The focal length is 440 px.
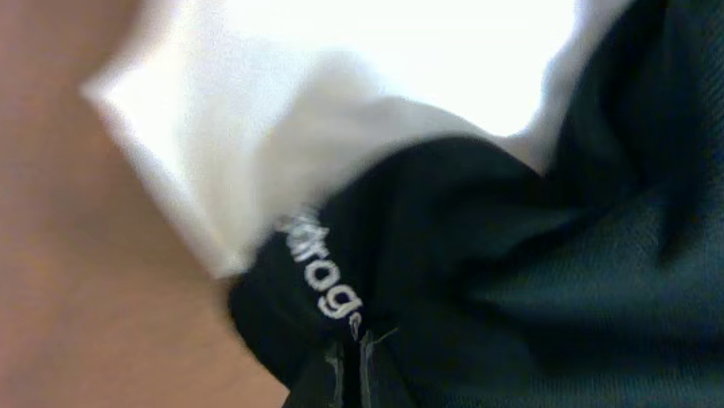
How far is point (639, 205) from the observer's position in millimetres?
98

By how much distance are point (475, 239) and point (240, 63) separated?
78 mm

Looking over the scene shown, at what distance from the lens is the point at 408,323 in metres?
0.11

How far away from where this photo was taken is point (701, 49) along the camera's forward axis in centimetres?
9.1

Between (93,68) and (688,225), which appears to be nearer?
(688,225)

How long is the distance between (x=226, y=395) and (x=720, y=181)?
140 millimetres

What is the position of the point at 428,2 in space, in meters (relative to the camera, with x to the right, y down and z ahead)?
(0.017, -0.051, 0.111)

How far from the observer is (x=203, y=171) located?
12.2cm

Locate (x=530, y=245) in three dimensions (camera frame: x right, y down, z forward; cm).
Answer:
(4.0, 1.0, 10.5)

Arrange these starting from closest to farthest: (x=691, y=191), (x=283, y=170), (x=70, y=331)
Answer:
(x=691, y=191), (x=283, y=170), (x=70, y=331)

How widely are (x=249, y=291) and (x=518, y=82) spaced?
8.9 centimetres

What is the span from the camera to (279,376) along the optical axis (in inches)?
4.51

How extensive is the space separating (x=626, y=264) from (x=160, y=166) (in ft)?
0.41

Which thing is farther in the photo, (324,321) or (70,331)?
(70,331)

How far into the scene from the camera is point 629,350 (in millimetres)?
105

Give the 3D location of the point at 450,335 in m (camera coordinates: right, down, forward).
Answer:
(0.022, 0.033, 0.109)

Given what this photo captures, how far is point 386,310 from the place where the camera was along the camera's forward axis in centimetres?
11.1

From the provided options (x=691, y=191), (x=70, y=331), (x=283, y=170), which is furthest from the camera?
(x=70, y=331)

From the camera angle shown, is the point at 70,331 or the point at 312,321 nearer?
the point at 312,321

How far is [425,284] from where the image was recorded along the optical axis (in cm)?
11.1

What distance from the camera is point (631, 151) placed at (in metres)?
0.10

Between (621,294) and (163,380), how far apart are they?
0.434 ft

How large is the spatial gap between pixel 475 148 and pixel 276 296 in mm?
63
